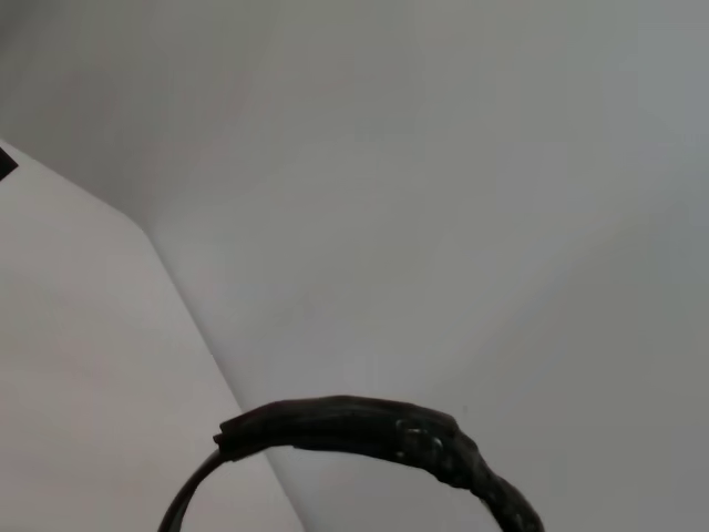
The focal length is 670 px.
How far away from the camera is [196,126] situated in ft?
2.48

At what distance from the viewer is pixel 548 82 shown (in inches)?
21.58

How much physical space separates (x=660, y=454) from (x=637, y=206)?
0.559ft

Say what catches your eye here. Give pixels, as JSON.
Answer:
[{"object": "handle", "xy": [377, 433]}]

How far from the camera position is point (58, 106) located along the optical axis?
919 millimetres

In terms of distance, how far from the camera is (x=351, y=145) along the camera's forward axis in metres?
0.64

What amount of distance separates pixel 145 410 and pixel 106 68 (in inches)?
22.46

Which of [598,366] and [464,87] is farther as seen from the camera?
[464,87]

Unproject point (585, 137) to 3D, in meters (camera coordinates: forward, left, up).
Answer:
(0.517, -0.171, 0.099)

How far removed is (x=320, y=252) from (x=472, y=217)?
0.483 ft

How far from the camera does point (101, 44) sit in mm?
900

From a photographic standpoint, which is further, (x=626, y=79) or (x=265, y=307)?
(x=265, y=307)

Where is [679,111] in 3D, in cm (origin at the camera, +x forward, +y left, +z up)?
(48.6, -22.8, 11.2)

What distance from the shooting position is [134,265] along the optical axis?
0.65m

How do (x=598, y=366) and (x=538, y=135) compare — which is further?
(x=538, y=135)

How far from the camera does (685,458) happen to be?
0.41 m

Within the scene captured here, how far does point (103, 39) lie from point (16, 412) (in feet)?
2.21

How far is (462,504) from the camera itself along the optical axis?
47.1 cm
